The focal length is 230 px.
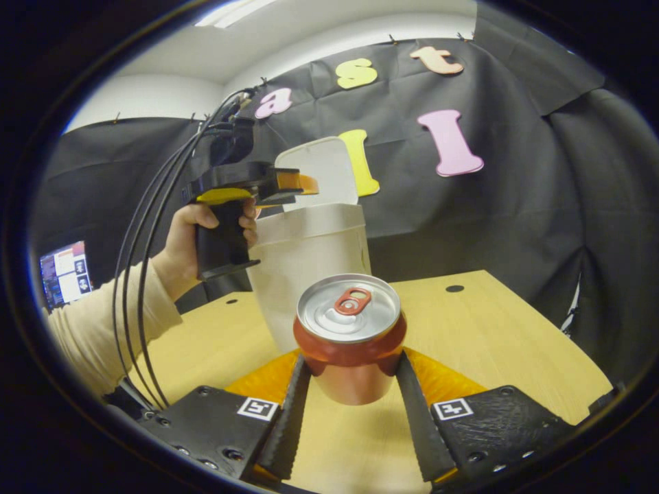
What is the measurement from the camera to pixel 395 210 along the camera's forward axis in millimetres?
691

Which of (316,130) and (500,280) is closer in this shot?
(500,280)

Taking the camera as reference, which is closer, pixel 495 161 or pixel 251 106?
pixel 495 161

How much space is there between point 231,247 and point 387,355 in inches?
8.42

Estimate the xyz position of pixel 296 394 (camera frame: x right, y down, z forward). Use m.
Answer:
(-0.020, 0.085, 0.087)

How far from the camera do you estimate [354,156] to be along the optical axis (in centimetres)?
73.8

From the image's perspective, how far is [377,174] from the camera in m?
0.709

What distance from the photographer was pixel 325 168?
0.455m

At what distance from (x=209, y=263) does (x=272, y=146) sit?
87.7cm

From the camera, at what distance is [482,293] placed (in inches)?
17.34

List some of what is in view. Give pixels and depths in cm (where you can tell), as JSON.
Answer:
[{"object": "bin", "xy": [311, 267], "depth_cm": 30.7}, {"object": "wooden table", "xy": [500, 343], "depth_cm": 23.6}, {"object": "red pop can", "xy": [349, 350], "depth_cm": 9.6}, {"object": "lit screen", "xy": [63, 273]}]

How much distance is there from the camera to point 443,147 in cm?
57.2

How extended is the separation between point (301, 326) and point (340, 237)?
0.204 m

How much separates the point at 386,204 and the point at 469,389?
2.273 feet

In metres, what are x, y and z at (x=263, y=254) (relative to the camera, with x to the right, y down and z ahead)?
(-0.104, 0.013, 0.334)

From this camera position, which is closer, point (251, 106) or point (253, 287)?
point (253, 287)

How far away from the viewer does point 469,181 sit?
1.827 feet

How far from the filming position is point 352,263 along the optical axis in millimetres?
326
